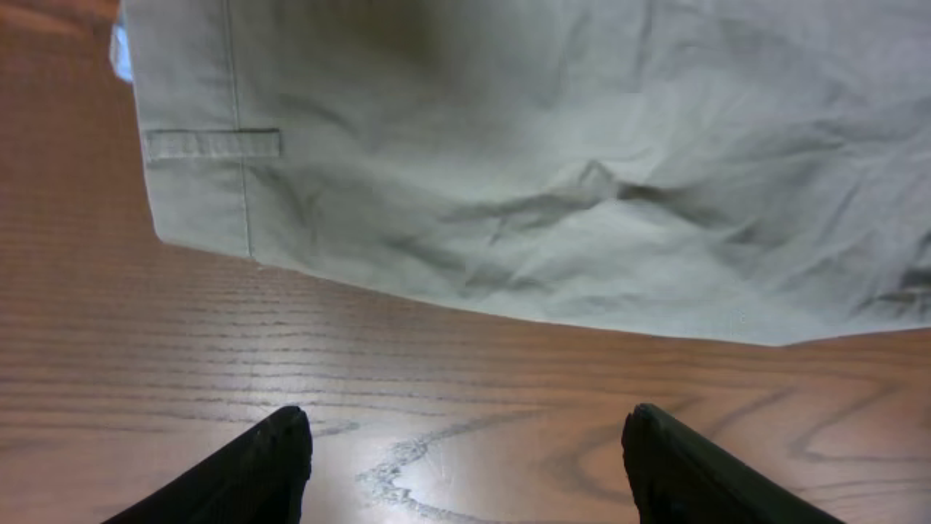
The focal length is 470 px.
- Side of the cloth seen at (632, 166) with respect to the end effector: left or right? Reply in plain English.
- To bring the tool in line with the cloth seen at (632, 166), nudge it right.
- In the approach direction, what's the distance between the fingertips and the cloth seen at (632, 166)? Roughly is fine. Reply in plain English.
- Along the tool axis, the cloth seen at (632, 166) sits beyond the tool tip by 20 cm.
